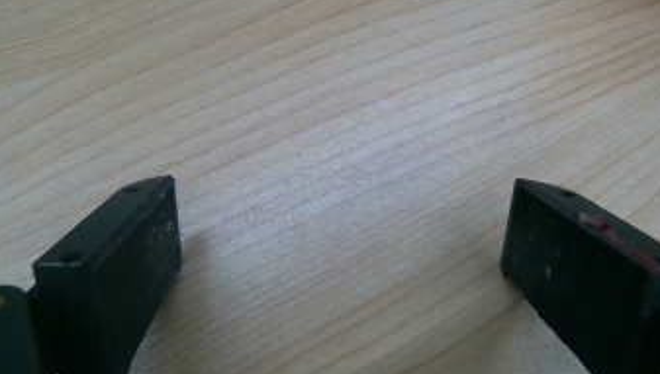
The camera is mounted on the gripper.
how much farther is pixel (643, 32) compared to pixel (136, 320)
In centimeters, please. ~7.8cm.
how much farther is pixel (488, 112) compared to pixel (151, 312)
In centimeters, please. ~5.3cm.
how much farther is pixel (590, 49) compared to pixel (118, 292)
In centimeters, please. ~7.9cm.
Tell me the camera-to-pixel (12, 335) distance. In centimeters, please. ~4.9cm.
